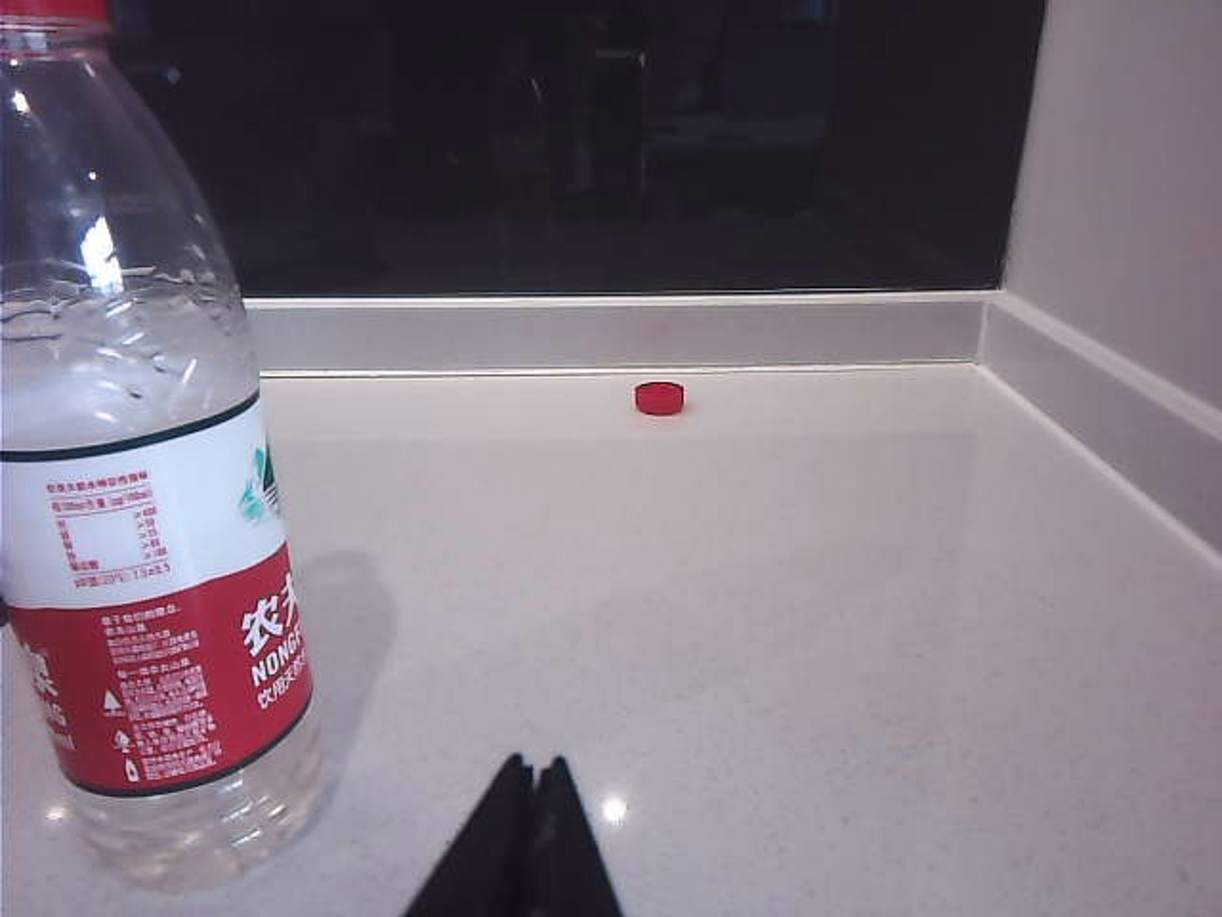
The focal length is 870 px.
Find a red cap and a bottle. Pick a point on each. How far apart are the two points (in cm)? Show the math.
Red cap: at (661, 400), depth ≈ 57.5 cm
Bottle: at (142, 476), depth ≈ 18.8 cm
Gap in the image plane ≈ 13.6 cm
Depth gap = 57.5 - 18.8 = 38.7 cm
Distance = √(gap in the image plane² + depth gap²) = √(13.6² + 38.7²) = 41.0 cm
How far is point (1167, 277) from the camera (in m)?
0.47
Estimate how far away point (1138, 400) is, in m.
0.47
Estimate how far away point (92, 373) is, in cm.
18.0
